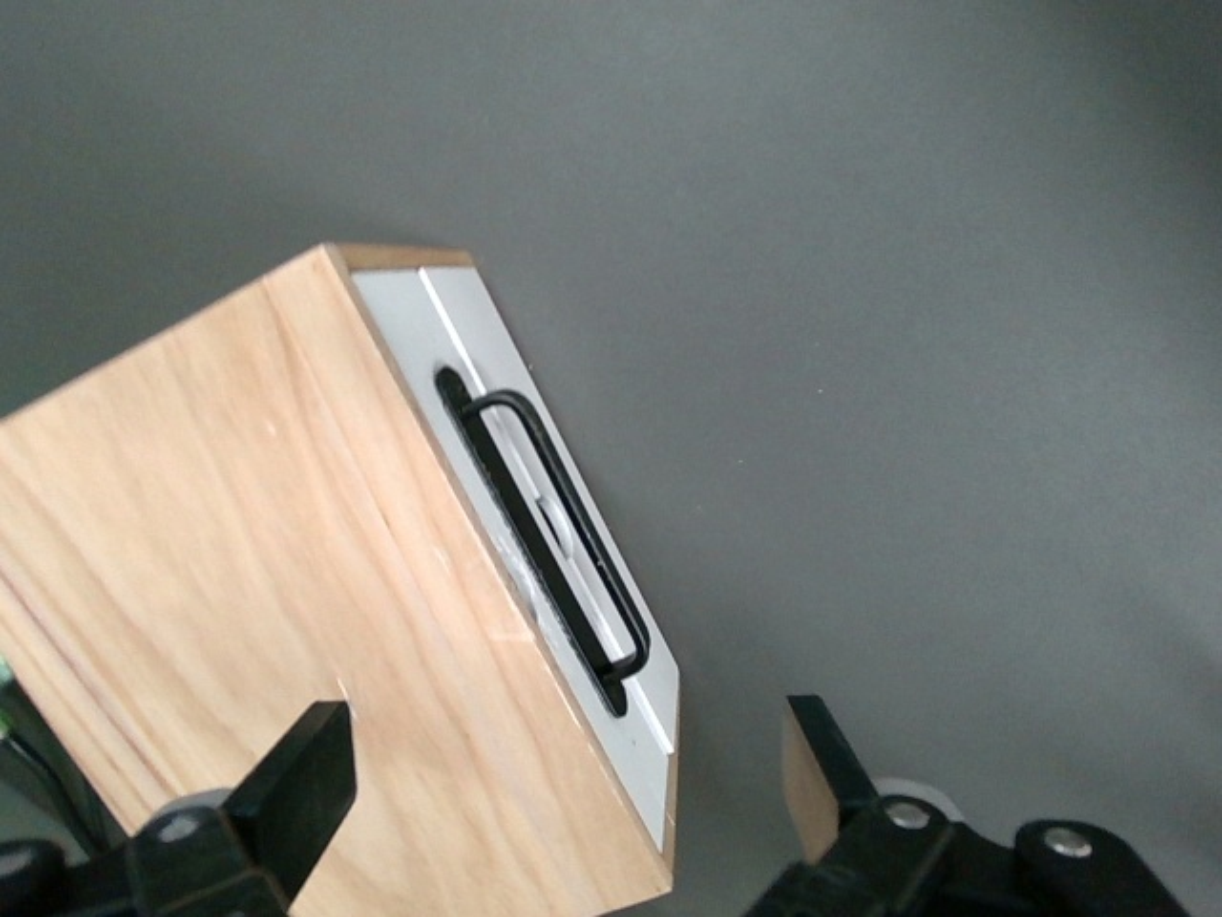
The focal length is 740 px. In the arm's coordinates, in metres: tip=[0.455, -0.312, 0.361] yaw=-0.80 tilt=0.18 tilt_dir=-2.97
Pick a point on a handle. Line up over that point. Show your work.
Handle: pixel (556, 554)
Going straight down, the gripper lands at: (654, 433)
Gap right in the picture ~ -0.047 m
Gap up in the picture ~ -0.042 m
Picture right, in the arm's axes = (cos(yaw), sin(yaw)) = (cos(-0.80), sin(-0.80)) = (0.697, -0.717)
Picture up, in the arm's axes = (-sin(yaw), cos(yaw)) = (0.717, 0.697)
Move = gap right * picture right + gap up * picture up = -0.047 * (0.697, -0.717) + (-0.042) * (0.717, 0.697) = (-0.063, 0.004) m
New position = tip + move = (0.455, -0.312) + (-0.063, 0.004) = (0.392, -0.308) m
Length of the move = sqrt((-0.063)**2 + 0.004**2) = 0.063 m
Already lined up (within 0.02 m)? 0.063 >= 0.02, so no
